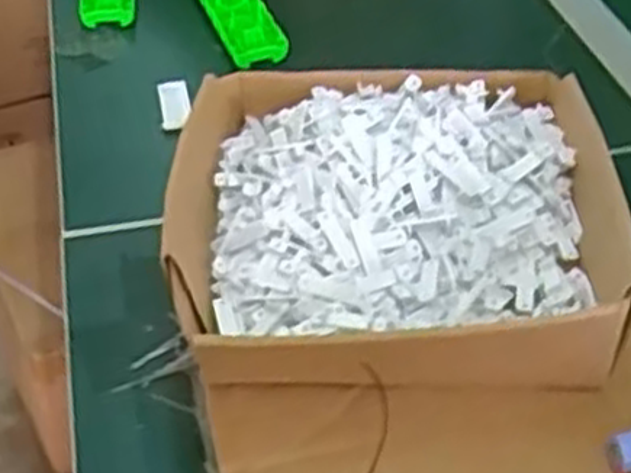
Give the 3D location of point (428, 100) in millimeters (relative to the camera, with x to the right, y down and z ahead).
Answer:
(69, -83, 627)

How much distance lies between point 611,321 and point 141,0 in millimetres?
498

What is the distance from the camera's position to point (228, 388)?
0.522 metres

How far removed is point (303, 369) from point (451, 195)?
136 millimetres

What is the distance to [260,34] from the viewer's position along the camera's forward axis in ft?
2.490

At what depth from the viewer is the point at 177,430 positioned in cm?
52.3

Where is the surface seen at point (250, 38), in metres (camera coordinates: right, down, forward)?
(-0.049, -0.147, 0.757)

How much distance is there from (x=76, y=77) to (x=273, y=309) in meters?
0.314

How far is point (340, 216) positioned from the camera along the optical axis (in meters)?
0.566

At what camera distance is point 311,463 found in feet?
1.634

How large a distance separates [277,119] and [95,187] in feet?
0.417

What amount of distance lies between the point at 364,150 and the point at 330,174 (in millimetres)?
27

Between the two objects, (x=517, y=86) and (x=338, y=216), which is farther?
(x=517, y=86)

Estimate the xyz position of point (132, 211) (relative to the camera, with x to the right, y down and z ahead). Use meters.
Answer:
(-0.114, -0.016, 0.637)

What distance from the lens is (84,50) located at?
0.770 m

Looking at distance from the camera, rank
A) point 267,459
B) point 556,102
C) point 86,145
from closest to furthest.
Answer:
point 267,459 < point 556,102 < point 86,145

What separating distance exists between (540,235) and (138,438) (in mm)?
245

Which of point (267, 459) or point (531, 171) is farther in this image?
point (531, 171)

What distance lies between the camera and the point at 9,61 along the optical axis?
1.648 metres

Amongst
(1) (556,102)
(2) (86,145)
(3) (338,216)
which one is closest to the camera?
(3) (338,216)

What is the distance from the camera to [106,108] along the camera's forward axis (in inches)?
28.59

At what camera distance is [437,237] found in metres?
0.570

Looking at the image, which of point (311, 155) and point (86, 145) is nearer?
point (311, 155)
